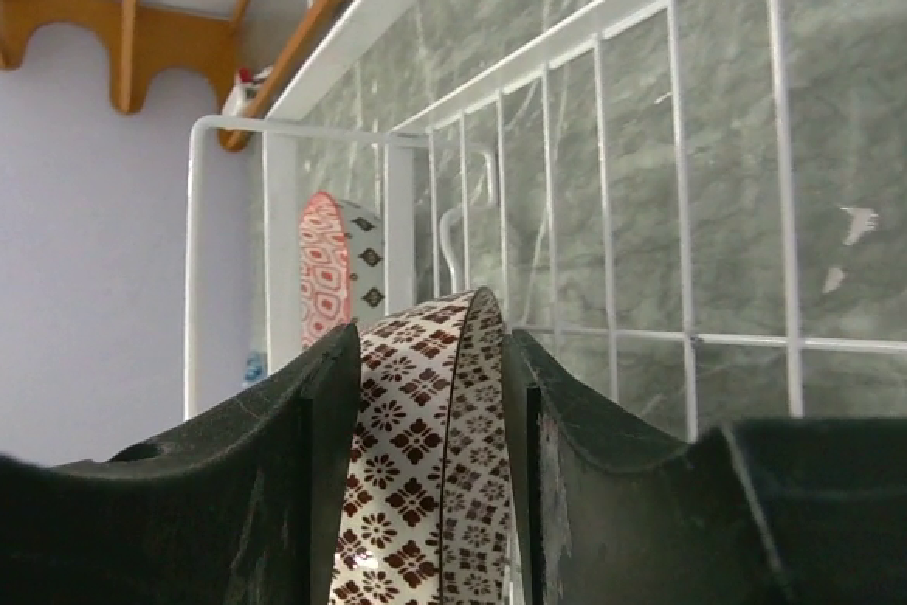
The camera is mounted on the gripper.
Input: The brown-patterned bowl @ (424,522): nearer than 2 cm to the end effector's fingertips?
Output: no
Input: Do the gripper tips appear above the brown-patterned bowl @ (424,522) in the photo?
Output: yes
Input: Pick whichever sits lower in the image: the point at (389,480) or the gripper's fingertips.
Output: the point at (389,480)
